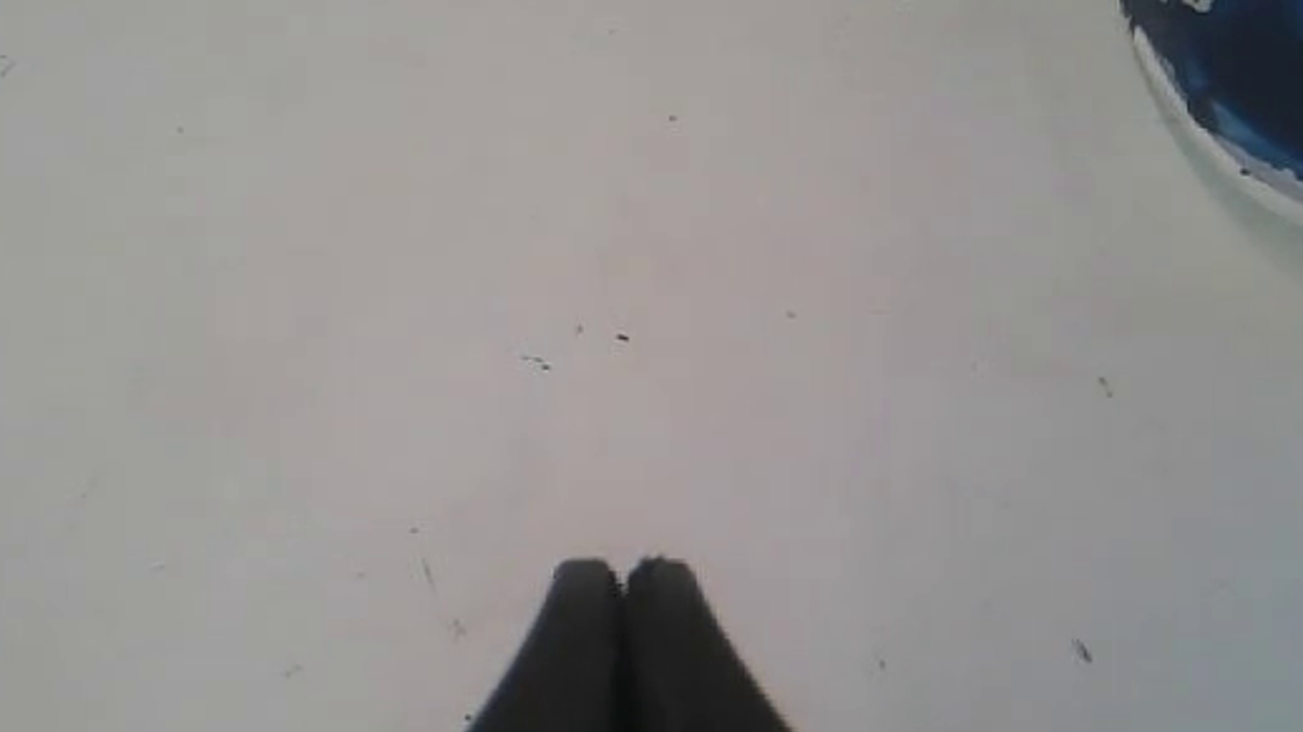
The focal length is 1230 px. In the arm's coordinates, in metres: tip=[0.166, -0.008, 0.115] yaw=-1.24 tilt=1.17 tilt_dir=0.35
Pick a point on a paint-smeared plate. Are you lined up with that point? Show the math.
Paint-smeared plate: pixel (1150, 51)
Spot straight below the gripper: below the picture
Error right in the picture ≈ 0.153 m
Error up in the picture ≈ 0.253 m
Picture right, in the arm's axes = (cos(yaw), sin(yaw)) = (cos(-1.24), sin(-1.24)) = (0.325, -0.946)
Picture up, in the arm's axes = (-sin(yaw), cos(yaw)) = (0.946, 0.325)
Move = error right * picture right + error up * picture up = 0.153 * (0.325, -0.946) + 0.253 * (0.946, 0.325) = (0.289, -0.063) m
New position = tip + move = (0.166, -0.008) + (0.289, -0.063) = (0.455, -0.071) m
Length of the move = sqrt(0.289^2 + (-0.063)^2) = 0.296 m
Lined up (within 0.02 m)? 0.296 >= 0.02, so no
